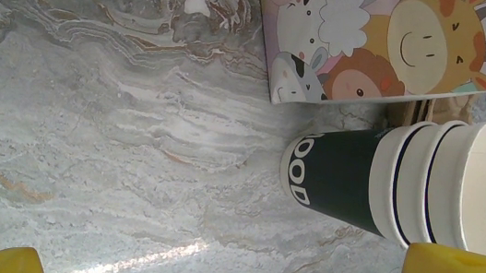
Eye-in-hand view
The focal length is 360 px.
> Could the gripper sweep through the whole right half of the photo and hit the cup located at <411, 174>?
yes
> Mirror this picture across its vertical midline: is the cartoon-printed bag located at <383, 0> now right or left of centre?
left
